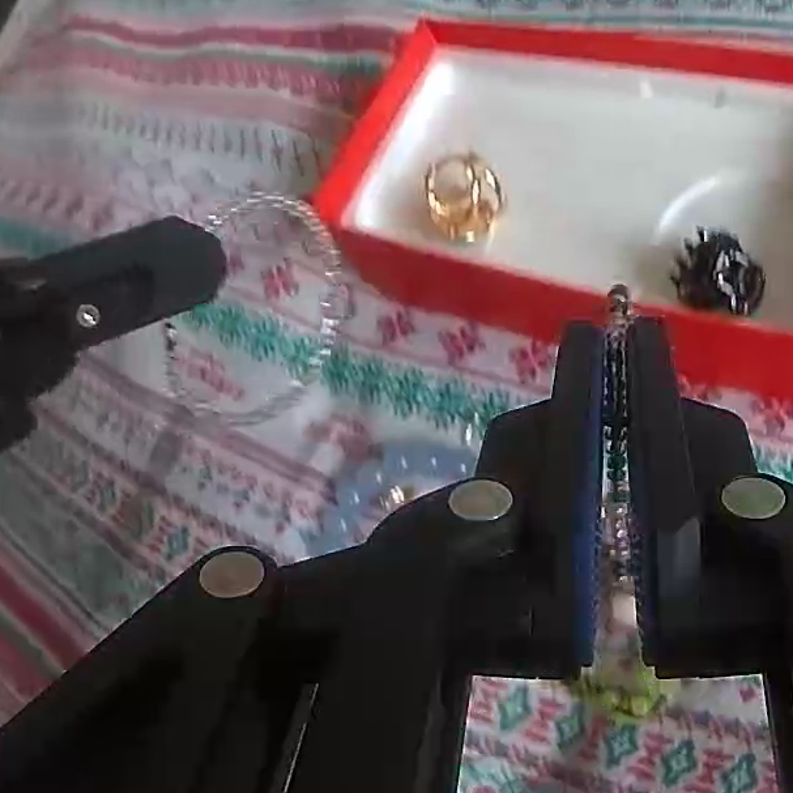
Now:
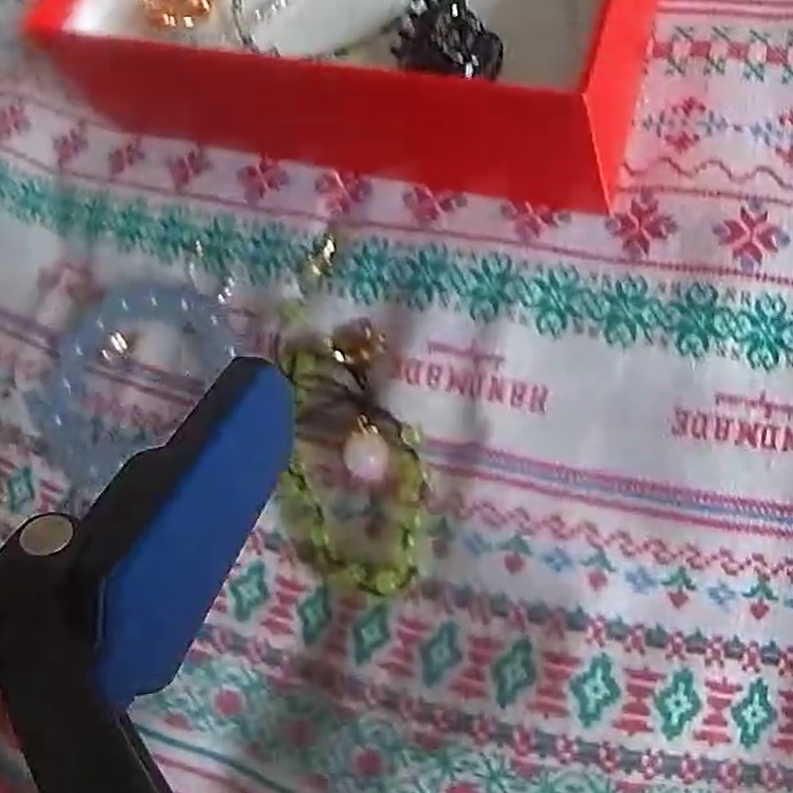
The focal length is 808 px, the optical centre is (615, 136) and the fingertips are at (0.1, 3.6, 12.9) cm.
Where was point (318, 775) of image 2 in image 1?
out of view
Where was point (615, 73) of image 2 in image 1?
out of view
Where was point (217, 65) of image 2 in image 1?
[506, 280]
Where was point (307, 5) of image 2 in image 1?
[583, 223]
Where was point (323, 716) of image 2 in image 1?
out of view
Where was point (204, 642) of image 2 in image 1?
[470, 747]
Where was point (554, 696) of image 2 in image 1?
out of view
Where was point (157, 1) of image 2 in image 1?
[447, 218]
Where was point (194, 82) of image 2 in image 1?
[484, 290]
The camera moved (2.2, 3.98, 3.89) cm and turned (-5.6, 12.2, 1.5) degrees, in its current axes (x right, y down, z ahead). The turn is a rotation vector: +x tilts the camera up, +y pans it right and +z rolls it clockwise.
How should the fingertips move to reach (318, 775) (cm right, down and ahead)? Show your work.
In image 1: out of view, so can't triangulate
Depth ≈ 12.9 cm
Right of the camera ≈ -6.7 cm
Down from the camera ≈ 14.3 cm
From the fingertips = (right, down, depth) - fingertips = (-6.7, 14.3, 12.9) - (0.1, 3.6, 12.9) = (-6.8, 10.7, 0.0) cm
Between the fingers? no
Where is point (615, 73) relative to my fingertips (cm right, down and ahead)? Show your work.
In image 1: out of view, so can't triangulate
Depth ≈ 18.9 cm
Right of the camera = (x - centre x) * depth / focal length = (615 - 615) * 18.9 / 808 = 0.0 cm
Down from the camera = (y - centre y) * depth / focal length = (73 - 136) * 18.9 / 808 = -1.5 cm
From the fingertips = (right, down, depth) - fingertips = (0.0, -1.5, 18.9) - (0.1, 3.6, 12.9) = (-0.1, -5.1, 6.0) cm
Between the fingers? no
